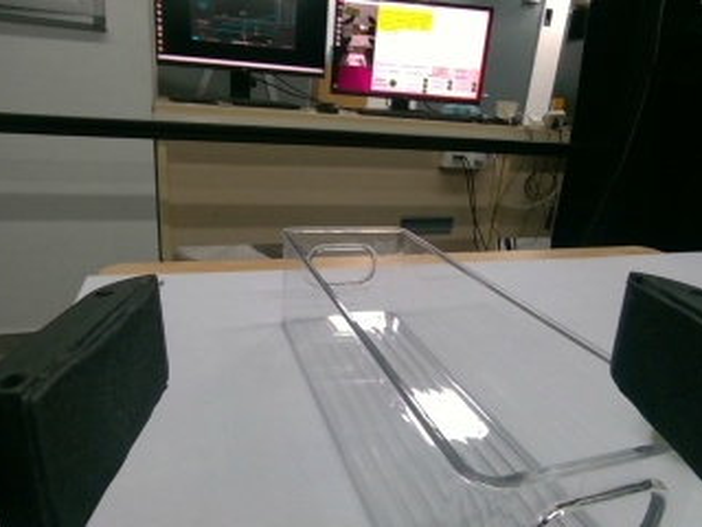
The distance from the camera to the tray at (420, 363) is 32 cm.
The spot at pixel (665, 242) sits 155 cm from the camera.
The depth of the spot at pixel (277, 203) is 155 cm.
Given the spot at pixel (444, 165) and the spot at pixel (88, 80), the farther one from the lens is the spot at pixel (444, 165).
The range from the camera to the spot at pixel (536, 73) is 358 cm.
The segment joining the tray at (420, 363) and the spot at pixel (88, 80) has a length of 128 cm.
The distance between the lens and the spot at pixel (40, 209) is 128 cm.
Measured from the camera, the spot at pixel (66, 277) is 137 cm away.
